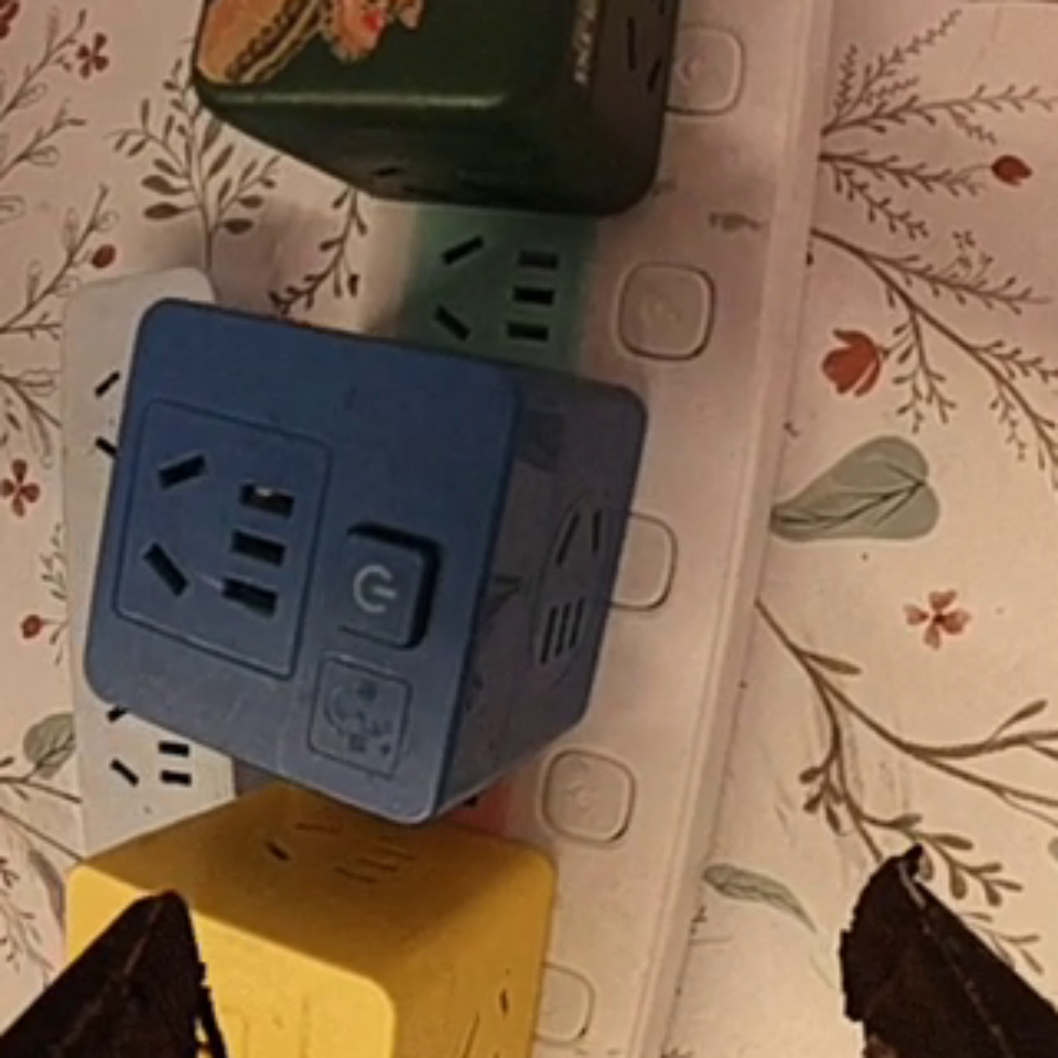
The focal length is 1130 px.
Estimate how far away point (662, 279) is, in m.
0.185
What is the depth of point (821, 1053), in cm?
19.2
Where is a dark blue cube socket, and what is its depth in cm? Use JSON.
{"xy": [362, 537], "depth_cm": 13.4}
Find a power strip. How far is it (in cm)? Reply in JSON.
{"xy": [692, 279], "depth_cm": 18.4}
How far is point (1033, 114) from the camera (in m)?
0.192
